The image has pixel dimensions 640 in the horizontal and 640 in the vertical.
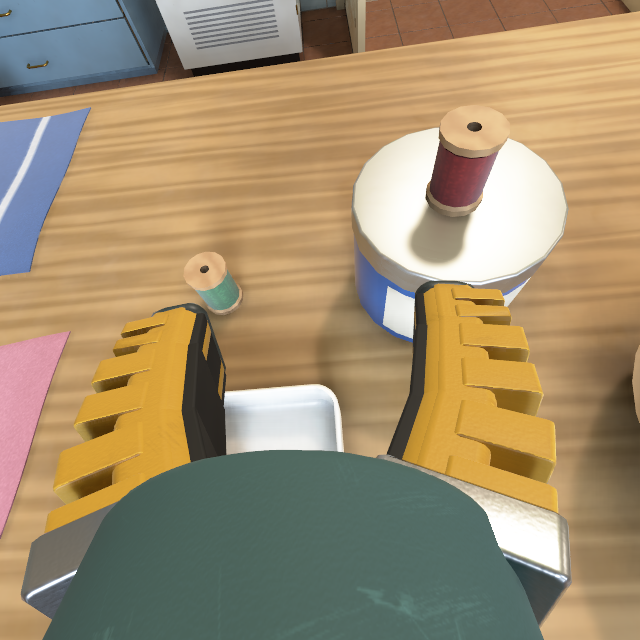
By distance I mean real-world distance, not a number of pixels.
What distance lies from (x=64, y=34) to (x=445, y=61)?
214.9cm

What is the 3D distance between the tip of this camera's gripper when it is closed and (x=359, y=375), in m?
0.15

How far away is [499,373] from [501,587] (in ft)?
0.14

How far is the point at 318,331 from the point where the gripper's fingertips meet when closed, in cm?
16.1

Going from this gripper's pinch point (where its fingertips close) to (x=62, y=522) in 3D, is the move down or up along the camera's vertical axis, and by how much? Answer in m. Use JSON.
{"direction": "down", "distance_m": 0.025}

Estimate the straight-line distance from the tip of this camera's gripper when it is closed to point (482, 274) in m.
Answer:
0.11

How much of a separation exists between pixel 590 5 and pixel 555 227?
2498 mm

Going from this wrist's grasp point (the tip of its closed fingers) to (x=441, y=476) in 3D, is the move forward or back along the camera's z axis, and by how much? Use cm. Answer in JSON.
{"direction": "back", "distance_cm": 6.2}

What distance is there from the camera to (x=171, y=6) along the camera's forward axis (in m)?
1.55

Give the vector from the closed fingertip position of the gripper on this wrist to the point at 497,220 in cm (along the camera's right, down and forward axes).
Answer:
(10.1, -6.4, 7.9)

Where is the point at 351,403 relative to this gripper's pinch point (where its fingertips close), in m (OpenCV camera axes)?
(0.025, 0.050, 0.134)

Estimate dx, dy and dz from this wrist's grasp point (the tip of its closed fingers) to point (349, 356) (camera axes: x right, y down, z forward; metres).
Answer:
(0.025, 0.019, 0.149)

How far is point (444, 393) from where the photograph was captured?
7.3 centimetres

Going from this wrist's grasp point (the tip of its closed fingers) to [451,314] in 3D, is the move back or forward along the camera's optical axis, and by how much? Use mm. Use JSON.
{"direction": "back", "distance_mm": 23}

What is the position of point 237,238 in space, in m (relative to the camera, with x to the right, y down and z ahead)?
(-0.076, -0.075, 0.327)

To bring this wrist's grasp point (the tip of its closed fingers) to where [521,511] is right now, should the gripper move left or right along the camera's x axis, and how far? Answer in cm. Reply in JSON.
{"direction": "right", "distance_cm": 3.1}

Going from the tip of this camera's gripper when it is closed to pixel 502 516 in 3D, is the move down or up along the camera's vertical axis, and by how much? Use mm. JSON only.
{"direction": "down", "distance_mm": 19}

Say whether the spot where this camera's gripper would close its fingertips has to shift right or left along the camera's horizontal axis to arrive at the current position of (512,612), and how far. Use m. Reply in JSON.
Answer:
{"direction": "right", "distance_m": 0.024}

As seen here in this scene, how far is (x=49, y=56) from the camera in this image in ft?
5.81

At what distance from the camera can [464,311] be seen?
0.311 feet
